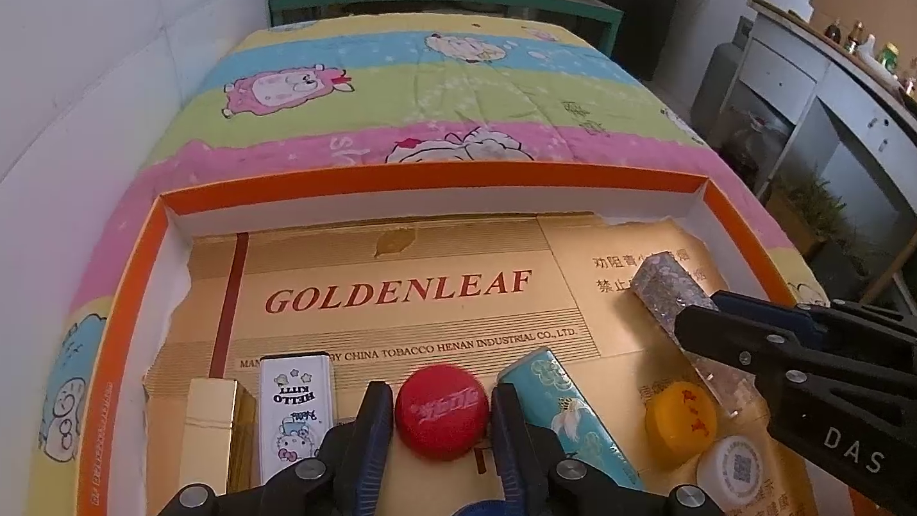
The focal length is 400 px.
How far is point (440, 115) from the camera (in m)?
0.266
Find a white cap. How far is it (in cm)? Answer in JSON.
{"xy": [731, 467], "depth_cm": 10.8}
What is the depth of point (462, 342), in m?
0.149
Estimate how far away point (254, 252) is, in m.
0.170
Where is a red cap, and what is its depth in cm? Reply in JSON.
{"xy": [439, 406], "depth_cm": 11.7}
